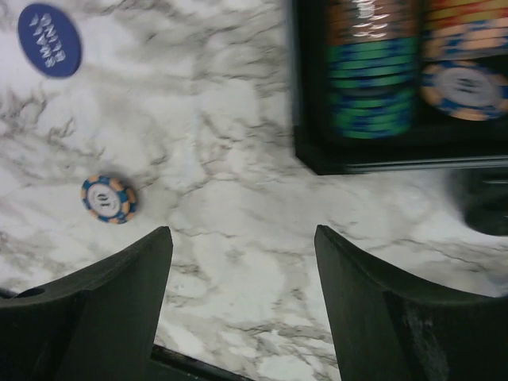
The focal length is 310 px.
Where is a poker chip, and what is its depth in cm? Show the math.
Position in the image: (109, 202)
Endpoints: (81, 186), (134, 212)
Size in pixels = √((134 − 81)² + (212 − 186)²) = 59 px
Real size ≈ 4.4 cm
Distance from the camera = focal length × real size / size in pixels = 310 × 4.4 / 59 = 23.1 cm
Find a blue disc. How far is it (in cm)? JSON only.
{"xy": [48, 35], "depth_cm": 21.1}
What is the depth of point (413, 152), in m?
0.148
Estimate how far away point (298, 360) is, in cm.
28.5
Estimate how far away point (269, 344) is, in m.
0.285
